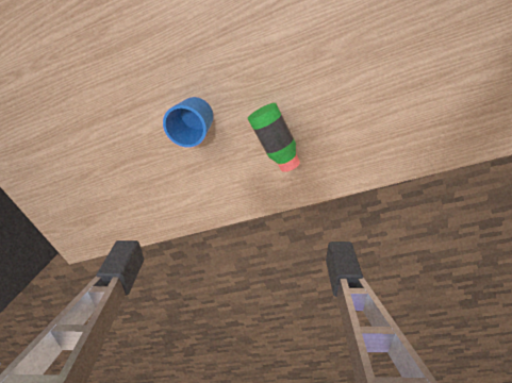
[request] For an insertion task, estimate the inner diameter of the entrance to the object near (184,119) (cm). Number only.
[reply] 5.0
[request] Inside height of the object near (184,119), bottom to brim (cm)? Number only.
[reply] 4.9
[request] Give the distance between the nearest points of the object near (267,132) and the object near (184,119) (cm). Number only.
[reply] 5.1
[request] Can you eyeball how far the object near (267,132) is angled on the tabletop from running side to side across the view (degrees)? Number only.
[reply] 62
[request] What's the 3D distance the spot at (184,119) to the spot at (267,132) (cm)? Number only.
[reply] 13.0
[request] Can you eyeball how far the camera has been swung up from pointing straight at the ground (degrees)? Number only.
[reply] 33
